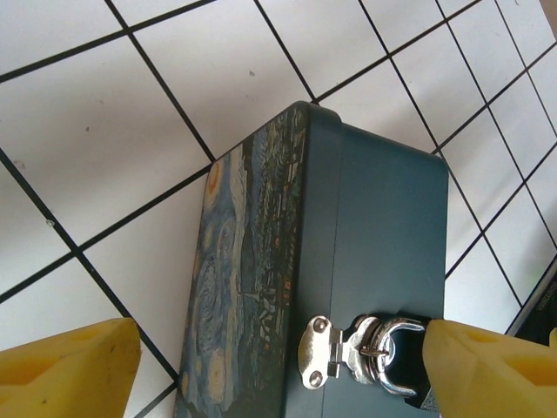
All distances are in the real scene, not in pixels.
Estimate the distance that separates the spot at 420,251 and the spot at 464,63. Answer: ~32.1 cm
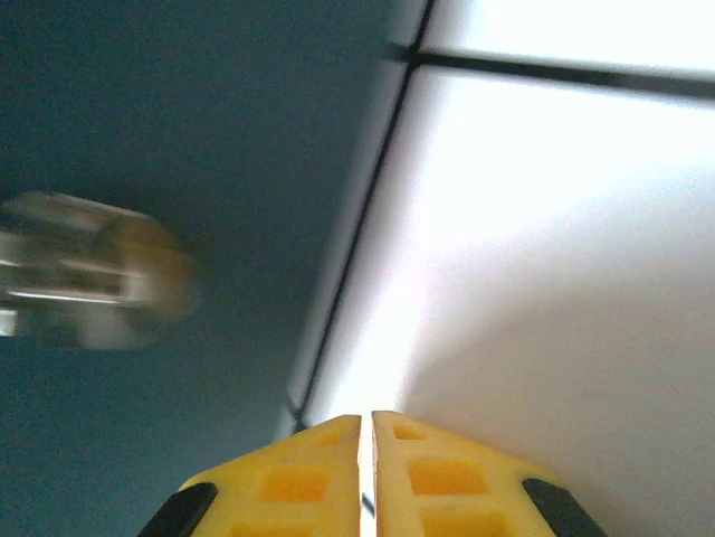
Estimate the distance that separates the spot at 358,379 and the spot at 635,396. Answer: ~6.1 cm
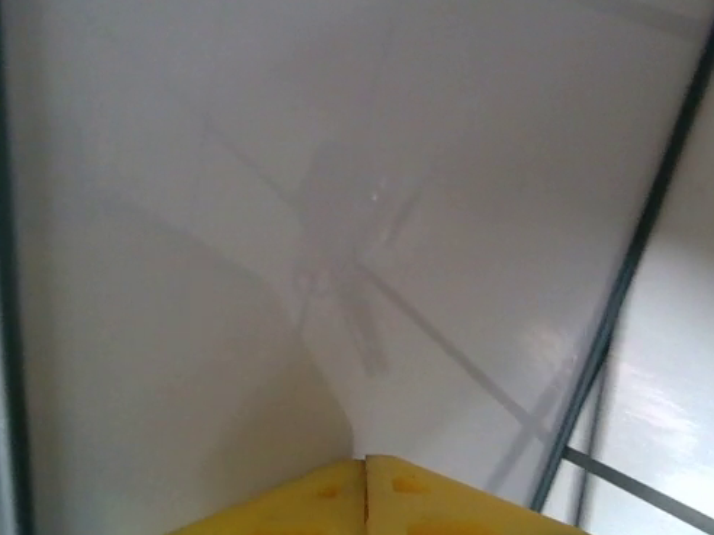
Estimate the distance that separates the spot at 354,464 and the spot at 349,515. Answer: ~1.6 cm
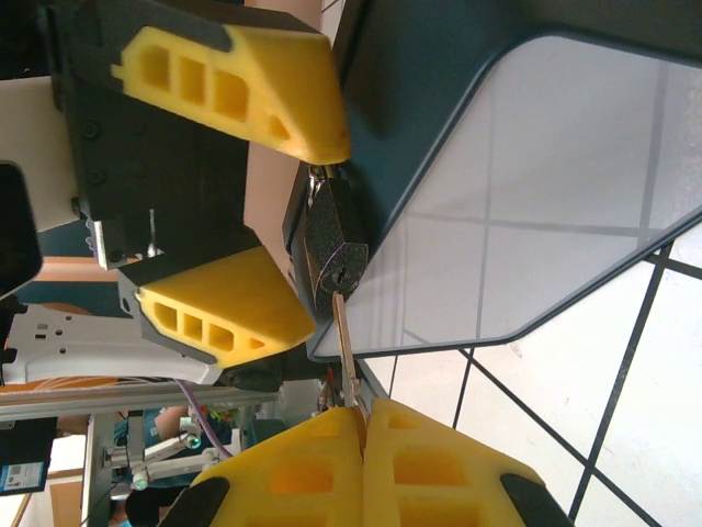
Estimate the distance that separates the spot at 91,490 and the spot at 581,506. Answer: ~103.2 cm
